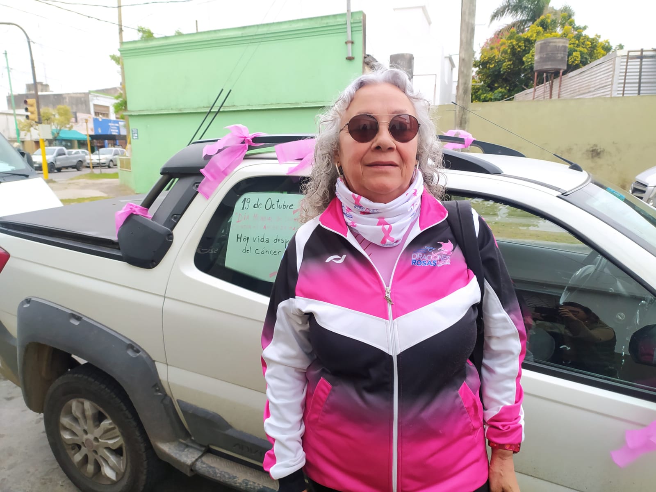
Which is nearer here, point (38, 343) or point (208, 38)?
point (38, 343)

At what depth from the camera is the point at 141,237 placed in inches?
81.3

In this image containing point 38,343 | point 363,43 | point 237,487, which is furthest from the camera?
point 363,43

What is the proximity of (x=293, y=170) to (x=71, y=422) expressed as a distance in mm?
1811

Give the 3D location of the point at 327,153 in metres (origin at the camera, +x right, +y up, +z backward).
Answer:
(0.00, 0.29, -1.47)

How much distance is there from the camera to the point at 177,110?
12.7 m

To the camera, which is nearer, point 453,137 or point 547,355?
point 547,355

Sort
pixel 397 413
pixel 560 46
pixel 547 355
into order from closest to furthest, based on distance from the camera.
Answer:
pixel 397 413 → pixel 547 355 → pixel 560 46

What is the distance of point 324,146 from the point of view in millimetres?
1470

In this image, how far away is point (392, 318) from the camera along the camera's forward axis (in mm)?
1200

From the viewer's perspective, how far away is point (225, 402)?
204cm

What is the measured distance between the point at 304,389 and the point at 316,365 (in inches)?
3.7

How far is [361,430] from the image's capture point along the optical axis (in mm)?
1223

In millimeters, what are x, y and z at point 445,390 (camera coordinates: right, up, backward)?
(314, -385, -1238)

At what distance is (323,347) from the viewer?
4.09 ft

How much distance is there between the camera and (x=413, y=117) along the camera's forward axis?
1.31 meters

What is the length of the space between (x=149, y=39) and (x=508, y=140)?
9679mm

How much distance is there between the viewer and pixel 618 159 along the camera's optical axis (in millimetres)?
10633

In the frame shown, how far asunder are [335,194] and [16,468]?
2760 mm

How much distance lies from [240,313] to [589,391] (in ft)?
4.26

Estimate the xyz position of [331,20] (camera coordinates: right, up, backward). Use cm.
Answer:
(8, 516, -1066)

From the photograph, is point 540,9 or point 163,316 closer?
point 163,316

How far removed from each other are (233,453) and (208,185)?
47.7 inches
